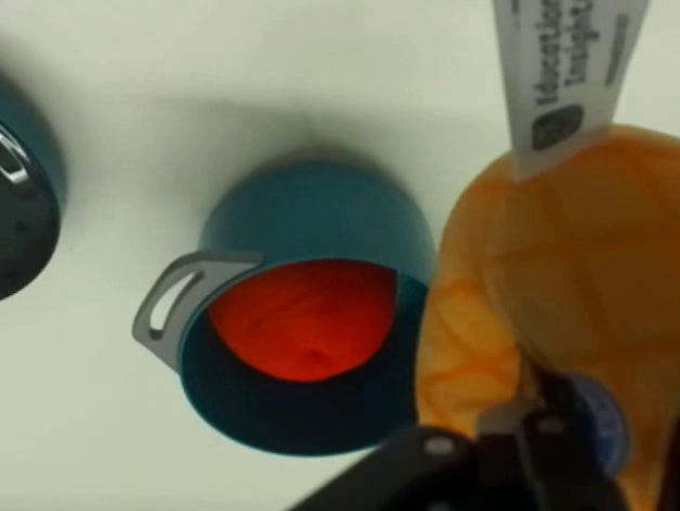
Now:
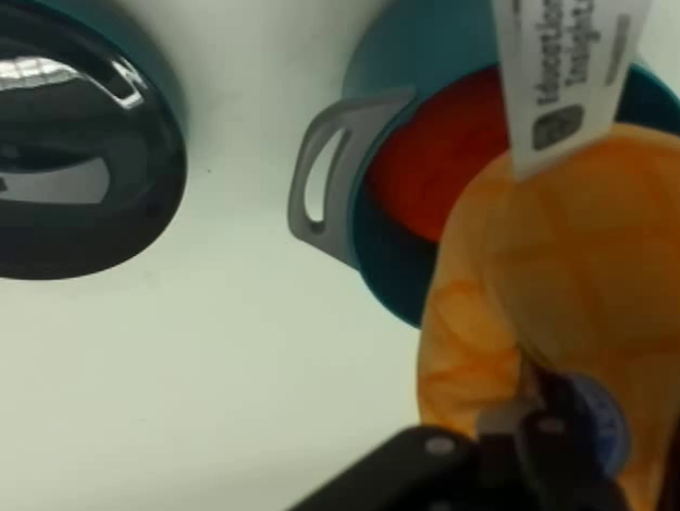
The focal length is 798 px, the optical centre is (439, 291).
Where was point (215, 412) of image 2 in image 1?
[2, 451]
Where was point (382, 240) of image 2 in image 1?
[207, 361]
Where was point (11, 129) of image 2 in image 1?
out of view
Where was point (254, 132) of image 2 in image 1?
[119, 228]
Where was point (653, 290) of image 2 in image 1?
moved
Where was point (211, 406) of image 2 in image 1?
out of view
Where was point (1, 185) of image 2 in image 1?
out of view
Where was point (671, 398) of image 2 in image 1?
on the gripper
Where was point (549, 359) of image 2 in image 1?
on the gripper
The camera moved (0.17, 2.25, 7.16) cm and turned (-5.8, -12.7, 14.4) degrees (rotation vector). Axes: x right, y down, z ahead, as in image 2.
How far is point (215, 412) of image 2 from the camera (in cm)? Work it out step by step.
Match in image 1: (2, 451)
Lens distortion: small
Corrected for the turn = (2, 451) rotated by (5.8, 12.7, -14.4) degrees = (251, 431)
Disparity in x = 251 - 215 = 36 px
Pixels from centre = 251 - 439 = -188 px
Depth = (focal length * move right - pixels from centre * move ahead) / disparity = (798 * 0.17 - (-188) * 7.16) / 36 = (135.66 - (-1346.08)) / 36 = 1481.74 / 36 = 41.2 cm
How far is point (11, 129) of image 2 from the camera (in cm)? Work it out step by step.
Match in image 1: out of view, so can't triangulate
Estimated depth: about 25.0 cm
